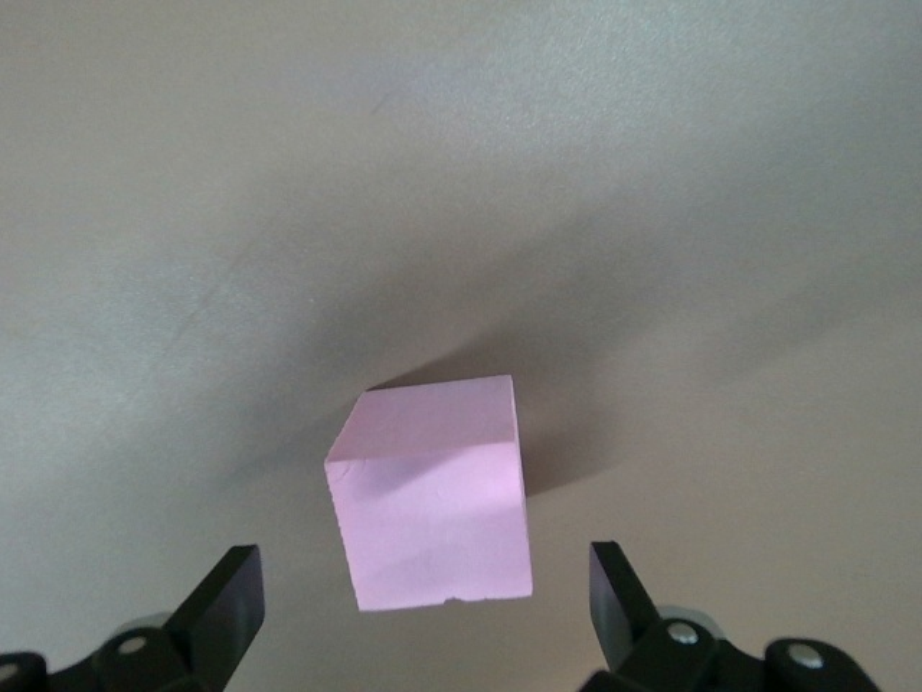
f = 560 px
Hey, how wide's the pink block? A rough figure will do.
0.06 m.
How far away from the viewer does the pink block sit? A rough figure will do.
0.18 m.
